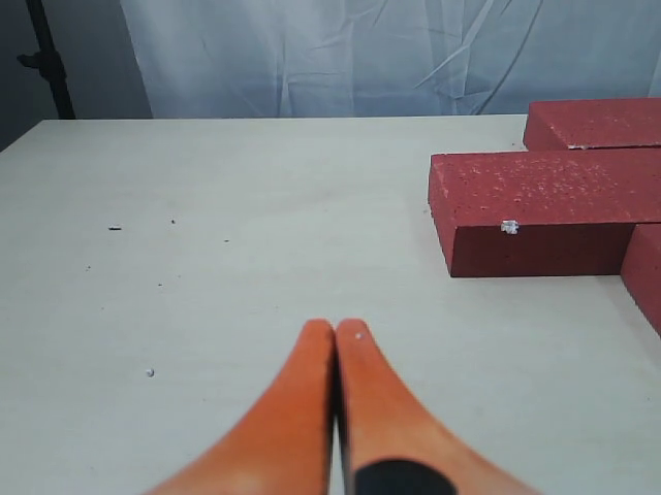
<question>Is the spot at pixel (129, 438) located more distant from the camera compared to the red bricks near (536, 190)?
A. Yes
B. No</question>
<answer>B</answer>
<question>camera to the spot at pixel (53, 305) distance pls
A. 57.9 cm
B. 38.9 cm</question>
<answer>B</answer>
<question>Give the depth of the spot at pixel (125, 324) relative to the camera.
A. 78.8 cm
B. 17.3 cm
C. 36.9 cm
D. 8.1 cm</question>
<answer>C</answer>
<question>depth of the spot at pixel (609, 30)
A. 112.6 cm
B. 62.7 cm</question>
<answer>B</answer>
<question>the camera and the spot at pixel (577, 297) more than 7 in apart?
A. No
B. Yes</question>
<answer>B</answer>
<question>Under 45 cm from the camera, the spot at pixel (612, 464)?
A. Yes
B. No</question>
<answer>A</answer>
